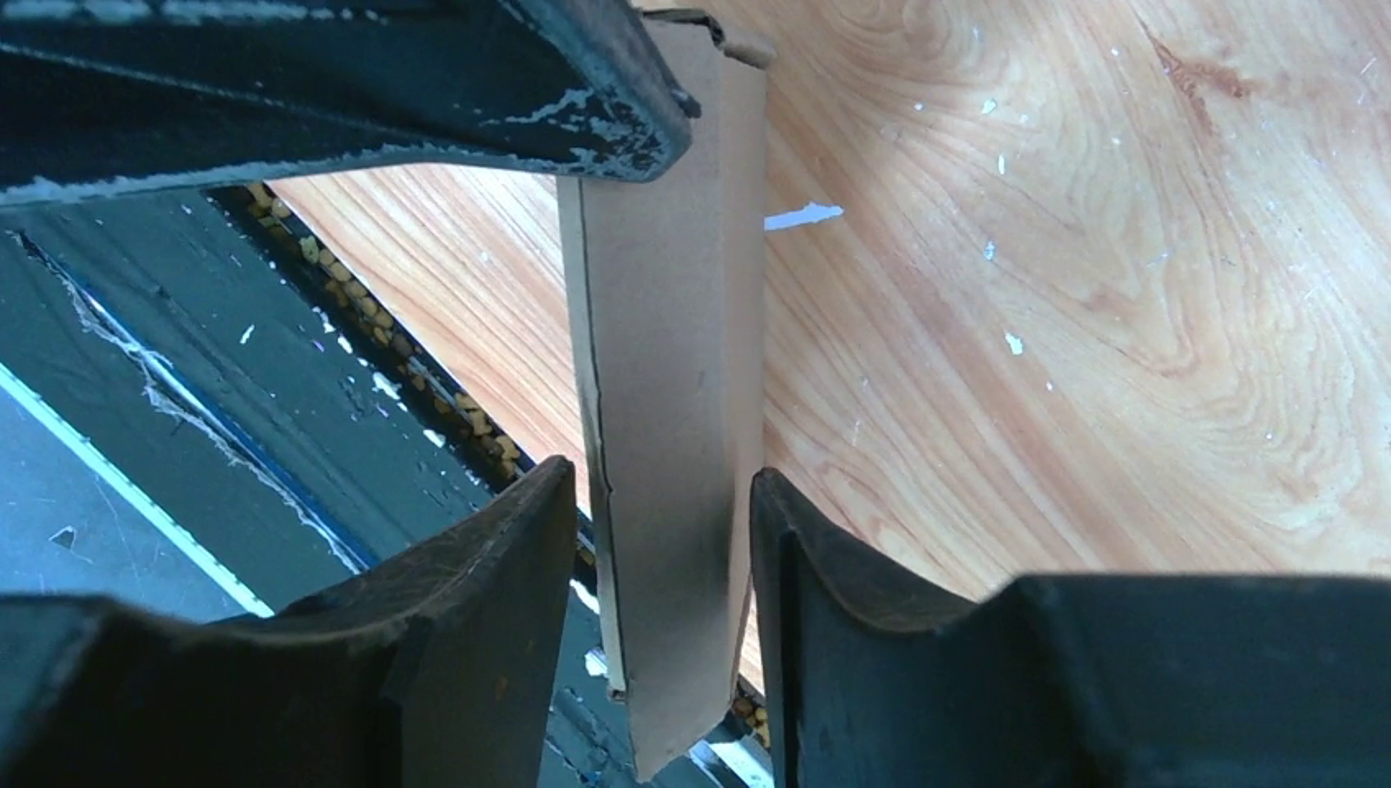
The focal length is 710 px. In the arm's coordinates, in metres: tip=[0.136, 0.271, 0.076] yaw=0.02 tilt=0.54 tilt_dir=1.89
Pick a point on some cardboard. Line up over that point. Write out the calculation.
Cardboard: at (663, 238)
Going straight down, the gripper lands at: (660, 475)
Offset right in the picture ≈ 0.007 m
Offset up in the picture ≈ 0.054 m
Picture right, in the arm's axes = (cos(yaw), sin(yaw)) = (cos(0.02), sin(0.02)) = (1.000, 0.020)
Picture up, in the arm's axes = (-sin(yaw), cos(yaw)) = (-0.020, 1.000)
Move = offset right * picture right + offset up * picture up = 0.007 * (1.000, 0.020) + 0.054 * (-0.020, 1.000) = (0.006, 0.054) m
Target = tip + move = (0.136, 0.271) + (0.006, 0.054) = (0.142, 0.325) m
Length of the move = sqrt(0.006^2 + 0.054^2) = 0.054 m
Lined up before the move (within 0.02 m)? 0.054 >= 0.02, so no
